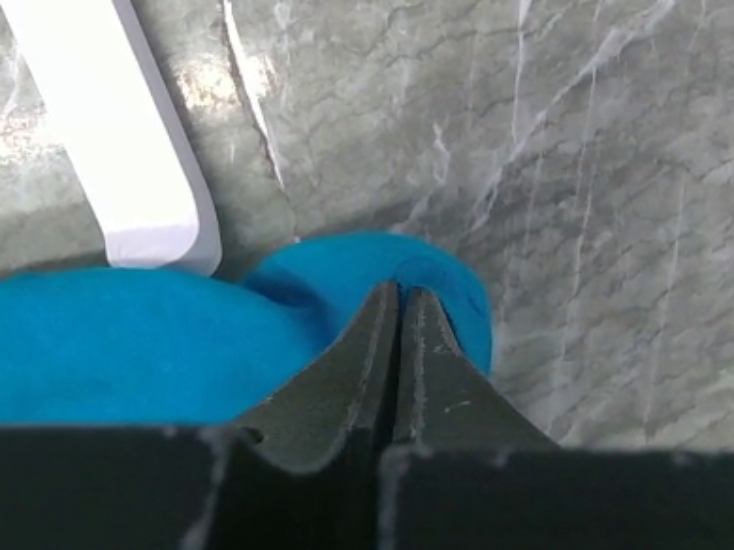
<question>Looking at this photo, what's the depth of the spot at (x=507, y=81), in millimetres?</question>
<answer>234 millimetres</answer>
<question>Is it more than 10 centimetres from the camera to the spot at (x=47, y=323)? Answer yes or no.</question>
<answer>yes</answer>
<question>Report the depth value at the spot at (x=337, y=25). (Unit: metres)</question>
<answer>0.229 metres</answer>
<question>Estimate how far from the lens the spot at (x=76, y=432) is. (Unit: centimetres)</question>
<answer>3.6 centimetres</answer>
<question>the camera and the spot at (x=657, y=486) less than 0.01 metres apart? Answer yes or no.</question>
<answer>no</answer>
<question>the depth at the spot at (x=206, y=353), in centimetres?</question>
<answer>21.9 centimetres</answer>
